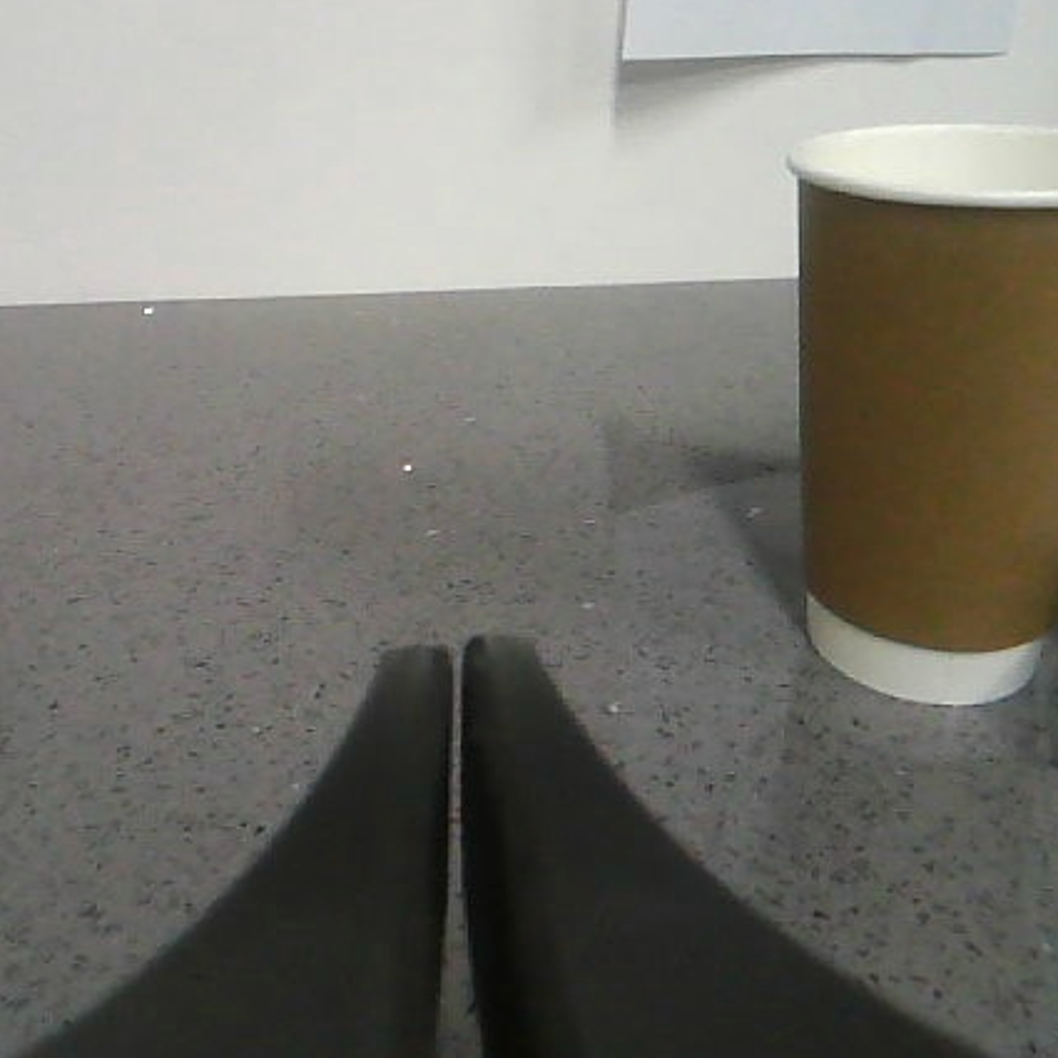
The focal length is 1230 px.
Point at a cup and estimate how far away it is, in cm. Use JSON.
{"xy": [977, 404], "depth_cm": 27.0}
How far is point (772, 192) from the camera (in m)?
0.635
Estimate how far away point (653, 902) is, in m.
0.074
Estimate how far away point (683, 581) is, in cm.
35.0
